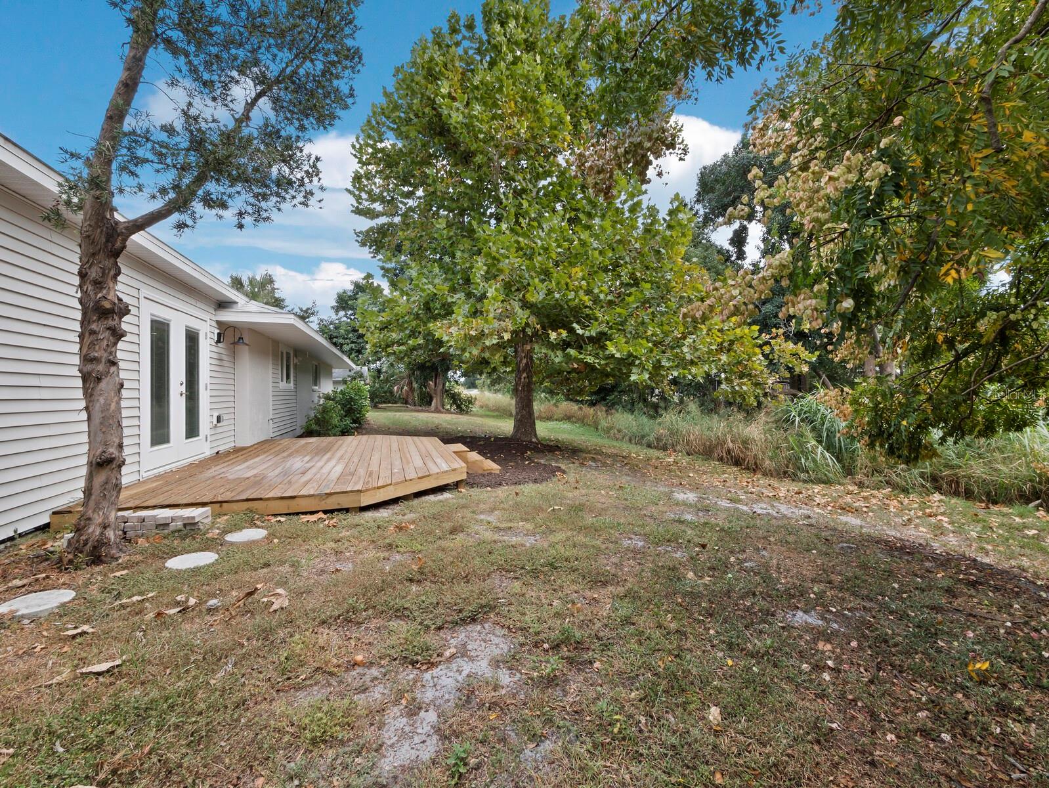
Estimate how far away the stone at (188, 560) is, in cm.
293.5
